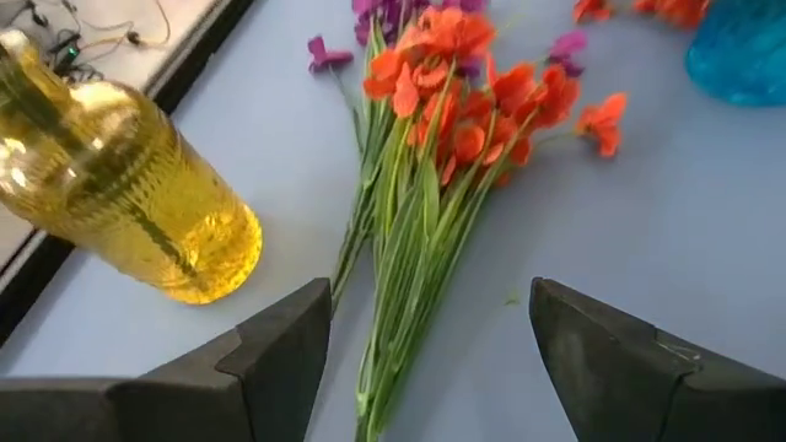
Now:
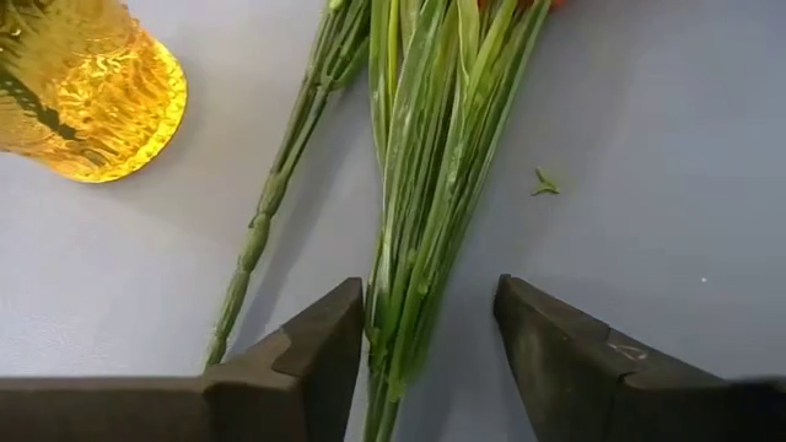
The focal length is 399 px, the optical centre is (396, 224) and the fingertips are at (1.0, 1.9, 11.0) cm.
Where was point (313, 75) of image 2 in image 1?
[354, 229]
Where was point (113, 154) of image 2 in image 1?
[214, 283]
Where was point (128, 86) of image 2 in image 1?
[228, 238]
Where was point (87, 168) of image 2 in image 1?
[194, 294]
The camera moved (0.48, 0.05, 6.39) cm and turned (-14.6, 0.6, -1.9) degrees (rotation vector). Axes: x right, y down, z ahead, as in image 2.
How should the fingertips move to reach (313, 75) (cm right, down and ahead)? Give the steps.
In image 1: (354, 229)
Lens distortion: small
With the camera's turn undone = (354, 229) rotated by (14.6, -0.6, 1.9) degrees = (350, 124)
Disparity in y = 124 − 75 = 49 px
Pixels from centre = 124 − 224 = -100 px
Depth = (focal length × move down − pixels from centre × move ahead) ÷ disparity = (399 × 0.05 − (-100) × 6.39) ÷ 49 = (19.95 − (-639)) ÷ 49 = 658.95 ÷ 49 = 13.4 cm
Right of the camera = (x − centre x) × depth ÷ focal length = (313 − 396) × 13.4 ÷ 399 = -2.8 cm
Down from the camera = (y − centre y) × depth ÷ focal length = (75 − 224) × 13.4 ÷ 399 = -5.0 cm
From the fingertips = (right, down, depth) − fingertips = (-2.8, -5.0, 13.4) − (1.0, 1.9, 11.0) = (-3.8, -6.9, 2.4) cm
Between the fingers? no
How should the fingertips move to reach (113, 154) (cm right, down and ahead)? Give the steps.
In image 1: (214, 283)
Lens distortion: small
With the camera's turn undone = (214, 283) rotated by (14.6, -0.6, 1.9) degrees = (209, 175)
Disparity in x = 209 − 113 = 96 px
Pixels from centre = 209 − 396 = -187 px
Depth = (focal length × move right − pixels from centre × move ahead) ÷ disparity = (399 × 0.48 − (-187) × 6.39) ÷ 96 = (191.52 − (-1194.93)) ÷ 96 = 1386.45 ÷ 96 = 14.4 cm
Right of the camera = (x − centre x) × depth ÷ focal length = (113 − 396) × 14.4 ÷ 399 = -10.2 cm
Down from the camera = (y − centre y) × depth ÷ focal length = (154 − 224) × 14.4 ÷ 399 = -2.5 cm
From the fingertips = (right, down, depth) − fingertips = (-10.2, -2.5, 14.4) − (1.0, 1.9, 11.0) = (-11.2, -4.4, 3.4) cm
Between the fingers? no
